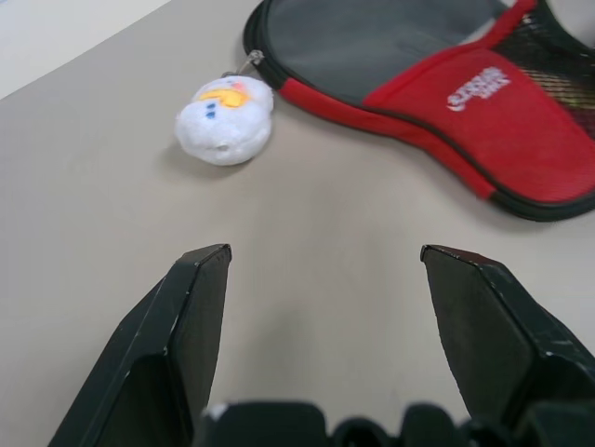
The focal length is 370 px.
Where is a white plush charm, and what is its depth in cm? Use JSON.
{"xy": [224, 128], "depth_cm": 20.0}
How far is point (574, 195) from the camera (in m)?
0.17
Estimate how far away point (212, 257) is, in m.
0.09
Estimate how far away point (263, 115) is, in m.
0.21
